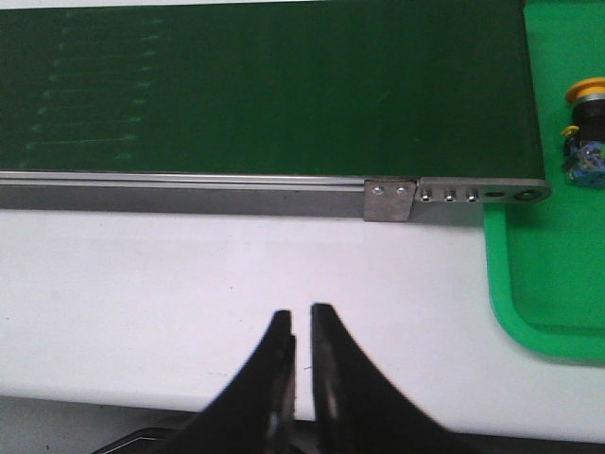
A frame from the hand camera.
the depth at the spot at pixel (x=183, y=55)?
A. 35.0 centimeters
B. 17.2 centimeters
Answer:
A
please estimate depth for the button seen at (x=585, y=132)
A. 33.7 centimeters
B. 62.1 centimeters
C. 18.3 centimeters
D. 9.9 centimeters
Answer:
A
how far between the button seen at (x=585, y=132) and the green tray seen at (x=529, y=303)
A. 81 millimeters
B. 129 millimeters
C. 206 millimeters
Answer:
B
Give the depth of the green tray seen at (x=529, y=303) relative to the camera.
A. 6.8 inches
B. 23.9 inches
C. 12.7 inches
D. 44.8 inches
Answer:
C
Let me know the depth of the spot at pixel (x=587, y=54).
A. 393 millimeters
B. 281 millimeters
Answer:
A
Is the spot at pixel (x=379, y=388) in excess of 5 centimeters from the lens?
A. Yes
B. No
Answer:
A
